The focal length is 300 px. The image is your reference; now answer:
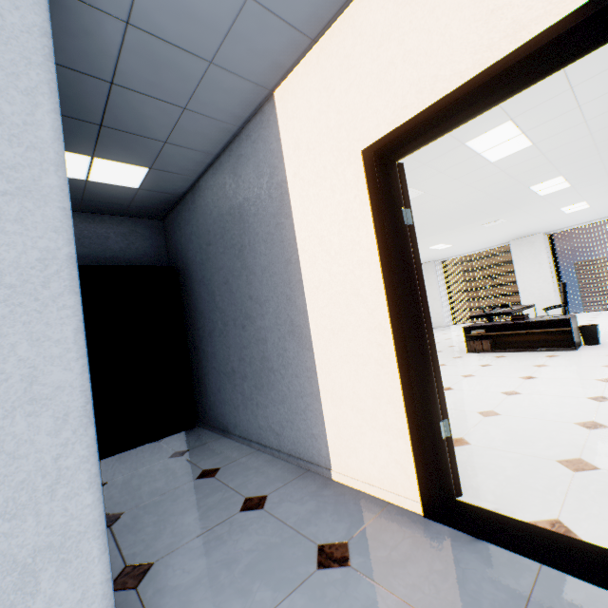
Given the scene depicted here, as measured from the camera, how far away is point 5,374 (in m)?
0.86

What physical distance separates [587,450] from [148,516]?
3.07m

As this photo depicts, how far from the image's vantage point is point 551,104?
10.3 ft

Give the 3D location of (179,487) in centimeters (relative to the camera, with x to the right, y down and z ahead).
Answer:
(-101, 149, 246)

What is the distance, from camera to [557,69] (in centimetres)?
131

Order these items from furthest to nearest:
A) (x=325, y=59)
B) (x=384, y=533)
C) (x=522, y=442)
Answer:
(x=522, y=442), (x=325, y=59), (x=384, y=533)

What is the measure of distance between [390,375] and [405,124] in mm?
1383

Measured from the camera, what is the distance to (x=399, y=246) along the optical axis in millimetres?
1793

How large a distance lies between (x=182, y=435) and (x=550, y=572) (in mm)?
3632

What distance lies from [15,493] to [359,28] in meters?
2.60

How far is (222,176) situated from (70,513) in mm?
2956

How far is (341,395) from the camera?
212 cm

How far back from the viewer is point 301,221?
7.52ft

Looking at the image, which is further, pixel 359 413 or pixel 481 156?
pixel 481 156

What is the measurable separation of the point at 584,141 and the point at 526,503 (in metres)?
4.83

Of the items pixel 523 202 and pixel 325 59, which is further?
pixel 523 202

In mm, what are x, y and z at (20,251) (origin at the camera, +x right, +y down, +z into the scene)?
(-859, -160, 921)

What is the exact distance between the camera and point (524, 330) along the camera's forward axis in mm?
5754

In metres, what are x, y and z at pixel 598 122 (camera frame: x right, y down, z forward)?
(3.53, -2.19, 3.65)

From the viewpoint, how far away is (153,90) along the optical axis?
2.22 m

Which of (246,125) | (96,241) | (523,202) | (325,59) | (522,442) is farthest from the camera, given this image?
(523,202)

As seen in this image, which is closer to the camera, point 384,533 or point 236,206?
point 384,533

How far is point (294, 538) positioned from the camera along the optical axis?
5.50 ft
